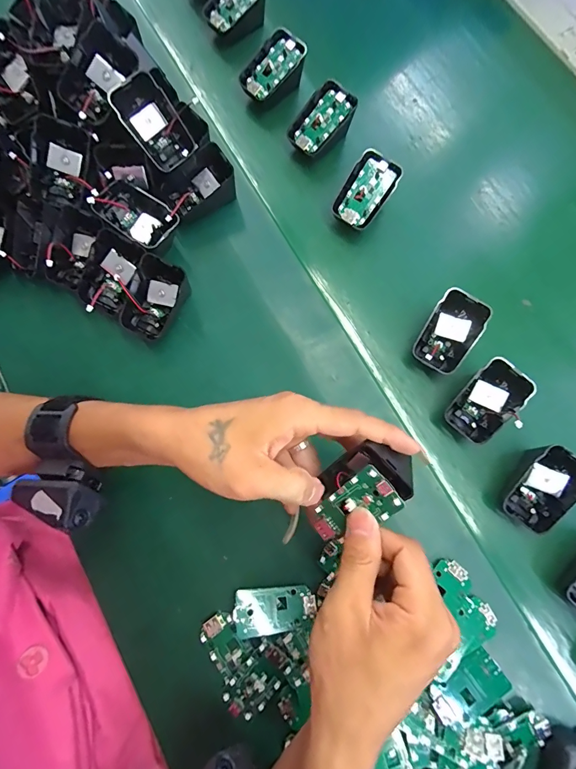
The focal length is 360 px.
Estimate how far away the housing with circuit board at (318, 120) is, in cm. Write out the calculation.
Edges: (346, 90), (301, 152)
Real size ≈ 8.0 cm
Apparent size = √((346 − 301)² + (152 − 90)²) = 77 px
Distance = focal length × real size ÷ apparent size = 360 × 8.0 ÷ 77 = 37.4 cm
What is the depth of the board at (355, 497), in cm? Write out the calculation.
Edges: (320, 536), (390, 482)
Real size ≈ 5.7 cm
Apparent size = √((390 − 320)² + (536 − 482)²) = 88 px
Distance = focal length × real size ÷ apparent size = 360 × 5.7 ÷ 88 = 23.3 cm
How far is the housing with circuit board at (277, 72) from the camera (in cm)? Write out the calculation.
Edges: (300, 39), (252, 101)
Real size ≈ 8.4 cm
Apparent size = √((300 − 252)² + (101 − 39)²) = 78 px
Distance = focal length × real size ÷ apparent size = 360 × 8.4 ÷ 78 = 38.8 cm
